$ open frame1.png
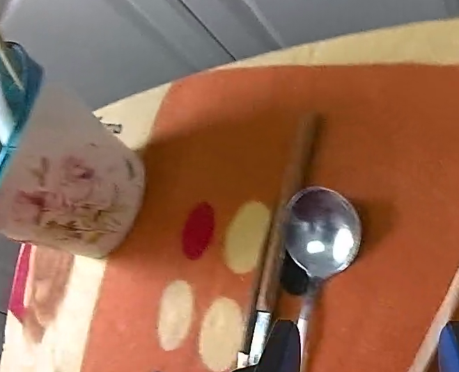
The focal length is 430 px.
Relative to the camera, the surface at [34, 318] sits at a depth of thirty-six centimetres.
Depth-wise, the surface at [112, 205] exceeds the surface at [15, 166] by six centimetres.
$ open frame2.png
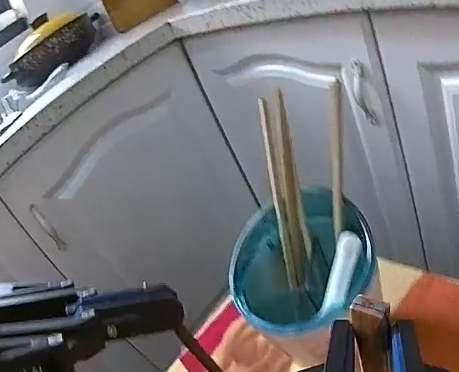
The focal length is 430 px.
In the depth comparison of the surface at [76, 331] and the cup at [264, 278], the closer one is the surface at [76, 331].
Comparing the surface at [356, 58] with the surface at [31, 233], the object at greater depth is the surface at [31, 233].
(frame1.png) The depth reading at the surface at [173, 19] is sixty-three centimetres.
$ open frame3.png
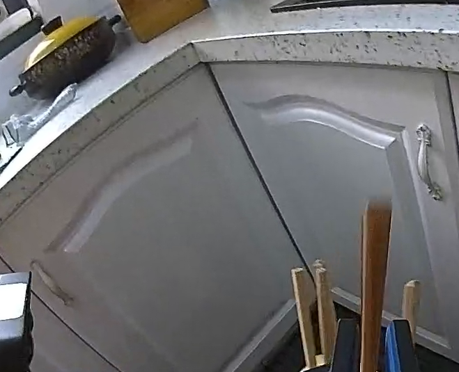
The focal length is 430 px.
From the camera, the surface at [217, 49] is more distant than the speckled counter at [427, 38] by twenty-nine centimetres.
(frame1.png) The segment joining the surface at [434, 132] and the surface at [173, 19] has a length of fifty-two centimetres.
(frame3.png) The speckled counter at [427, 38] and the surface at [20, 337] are thirty-seven centimetres apart.
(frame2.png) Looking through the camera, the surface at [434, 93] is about fifty-two centimetres away.
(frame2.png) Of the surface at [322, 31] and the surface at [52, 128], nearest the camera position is the surface at [322, 31].
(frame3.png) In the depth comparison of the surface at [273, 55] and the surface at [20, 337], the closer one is the surface at [20, 337].
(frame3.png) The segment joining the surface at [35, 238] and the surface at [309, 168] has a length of forty-six centimetres.
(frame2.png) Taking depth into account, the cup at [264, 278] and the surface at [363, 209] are forty-nine centimetres apart.
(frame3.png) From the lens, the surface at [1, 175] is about sixty-two centimetres away.
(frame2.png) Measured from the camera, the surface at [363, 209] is eighty centimetres away.
